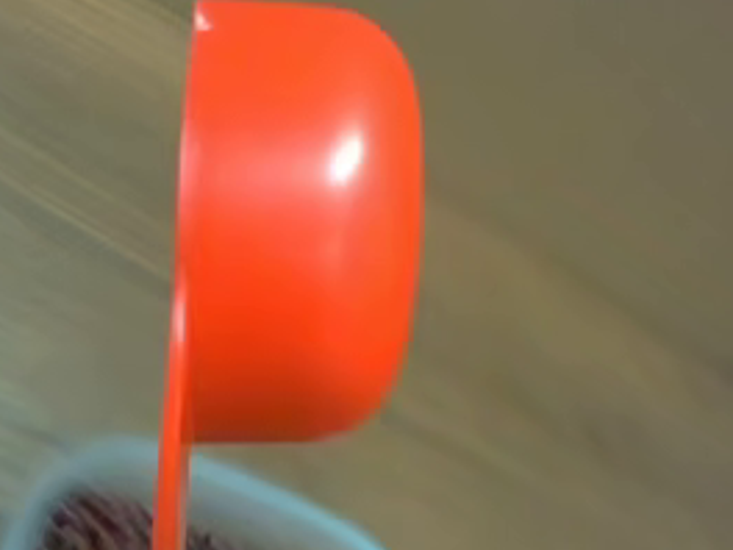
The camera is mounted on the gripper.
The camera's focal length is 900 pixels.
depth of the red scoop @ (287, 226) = 9.5 centimetres
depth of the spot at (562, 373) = 56.5 centimetres
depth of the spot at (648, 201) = 58.0 centimetres
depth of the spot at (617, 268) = 62.6 centimetres
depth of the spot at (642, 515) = 55.5 centimetres
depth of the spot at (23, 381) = 34.6 centimetres
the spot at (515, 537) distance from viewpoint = 48.3 centimetres
